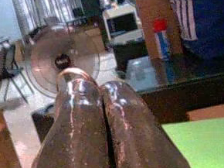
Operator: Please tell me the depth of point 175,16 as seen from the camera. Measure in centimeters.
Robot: Around 126.3 cm.
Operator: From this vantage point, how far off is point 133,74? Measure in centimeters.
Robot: Roughly 123.0 cm.
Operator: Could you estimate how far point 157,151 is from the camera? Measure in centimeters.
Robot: 6.5 cm or so.
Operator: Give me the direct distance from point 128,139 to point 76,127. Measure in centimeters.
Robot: Roughly 1.1 cm.
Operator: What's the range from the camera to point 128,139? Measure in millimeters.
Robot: Depth: 67 mm.
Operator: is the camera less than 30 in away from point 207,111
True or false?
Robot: false
